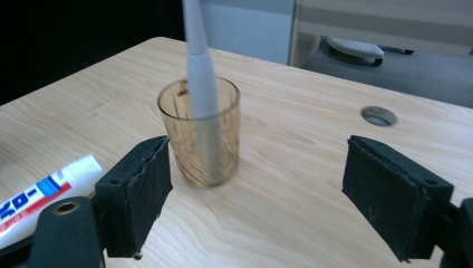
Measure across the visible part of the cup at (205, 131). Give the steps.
Actual span ≈ 6.7 cm
Endpoints: (167, 131), (238, 131)
Span in the image = 238 - 167 = 71 px
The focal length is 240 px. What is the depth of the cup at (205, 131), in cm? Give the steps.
Depth = focal length · actual span / span in the image = 240 · 6.7 / 71 = 22.6 cm
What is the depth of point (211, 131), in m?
0.216
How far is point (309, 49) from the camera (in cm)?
163.2
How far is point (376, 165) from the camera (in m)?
0.079
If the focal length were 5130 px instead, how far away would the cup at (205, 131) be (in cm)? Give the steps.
Depth = focal length · actual span / span in the image = 5130 · 6.7 / 71 = 484.1 cm
